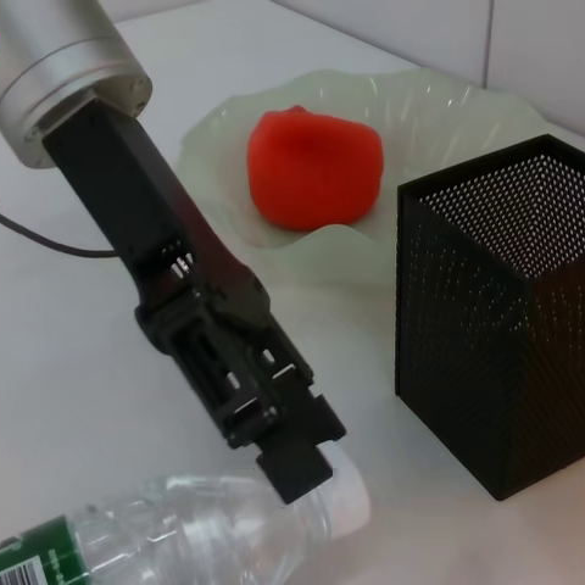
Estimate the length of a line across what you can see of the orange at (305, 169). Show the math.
True size ≈ 8.2 cm
Endpoints: (248, 169), (383, 169)
Apparent size = 383 − 248 = 135 px
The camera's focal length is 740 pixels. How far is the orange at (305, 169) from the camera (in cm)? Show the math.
Distance = focal length × true size / apparent size = 740 × 8.2 / 135 = 44.9 cm
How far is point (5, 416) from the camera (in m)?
0.354
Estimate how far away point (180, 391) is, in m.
0.357
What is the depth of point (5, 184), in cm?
54.5
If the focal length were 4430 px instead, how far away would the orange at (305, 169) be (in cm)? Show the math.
Distance = focal length × true size / apparent size = 4430 × 8.2 / 135 = 269.1 cm
